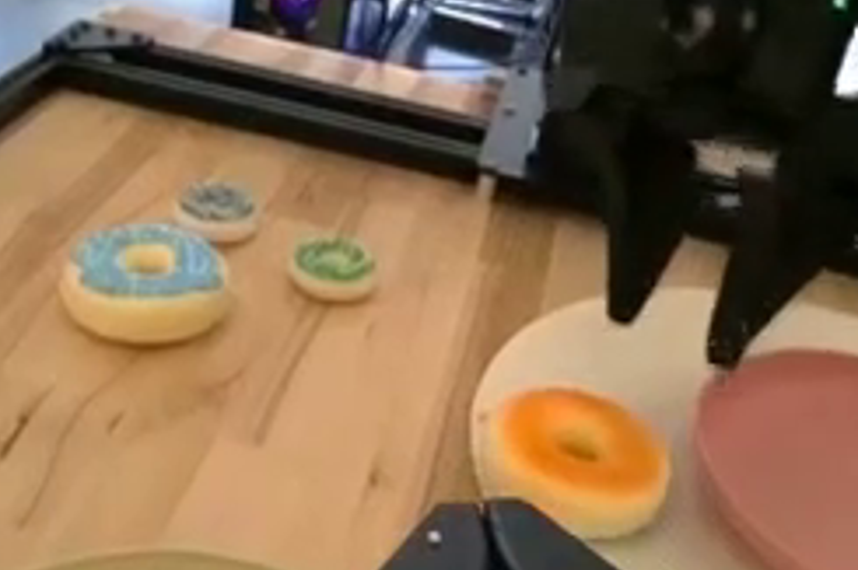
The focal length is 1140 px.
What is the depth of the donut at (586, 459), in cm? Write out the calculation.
Physical span ≈ 8.5 cm
Edges: (488, 414), (664, 502)
Span in the image = √((664 − 488)² + (502 − 414)²) = 197 px
Depth = focal length × physical span ÷ span in the image = 1140 × 8.5 ÷ 197 = 49.2 cm
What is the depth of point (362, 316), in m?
0.612
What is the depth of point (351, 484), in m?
0.497
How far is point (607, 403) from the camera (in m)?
0.530
